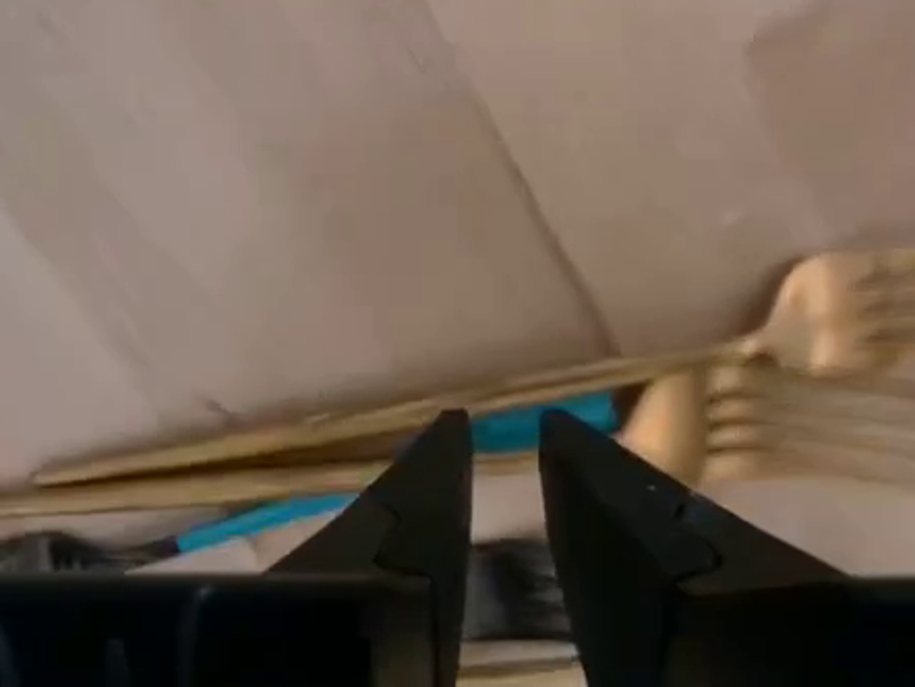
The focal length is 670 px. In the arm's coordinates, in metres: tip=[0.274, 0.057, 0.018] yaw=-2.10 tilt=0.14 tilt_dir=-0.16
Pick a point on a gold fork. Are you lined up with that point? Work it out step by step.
Gold fork: at (884, 307)
Where the gripper would land: (509, 379)
Error right in the picture ≈ 0.072 m
Error up in the picture ≈ 0.015 m
Picture right, in the arm's axes = (cos(yaw), sin(yaw)) = (cos(-2.10), sin(-2.10)) = (-0.505, -0.863)
Picture up, in the arm's axes = (-sin(yaw), cos(yaw)) = (0.863, -0.505)
Move = error right × picture right + error up × picture up = 0.072 × (-0.505, -0.863) + 0.015 × (0.863, -0.505) = (-0.023, -0.070) m
Target = tip + move = (0.274, 0.057) + (-0.023, -0.070) = (0.251, -0.013) m
Length of the move = √((-0.023)² + (-0.070)²) = 0.074 m
Lined up (within 0.02 m)? 0.074 ≥ 0.02, so no
